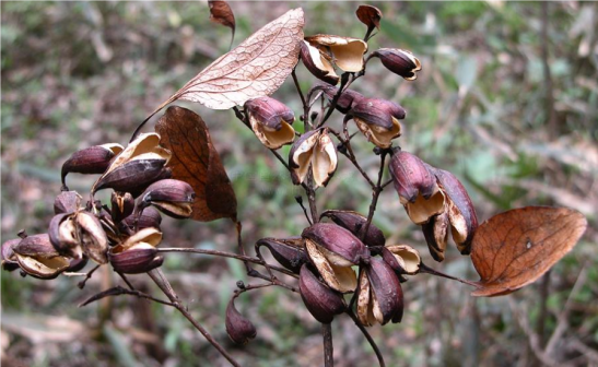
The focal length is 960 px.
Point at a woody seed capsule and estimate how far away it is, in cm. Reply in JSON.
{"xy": [415, 187], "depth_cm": 21.8}
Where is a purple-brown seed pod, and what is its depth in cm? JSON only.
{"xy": [356, 226], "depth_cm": 23.4}
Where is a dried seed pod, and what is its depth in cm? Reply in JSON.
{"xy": [458, 210], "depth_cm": 22.1}
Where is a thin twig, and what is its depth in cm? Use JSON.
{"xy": [225, 256], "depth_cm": 23.2}
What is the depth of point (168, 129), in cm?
24.9
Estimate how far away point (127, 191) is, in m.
0.228
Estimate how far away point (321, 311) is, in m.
0.220
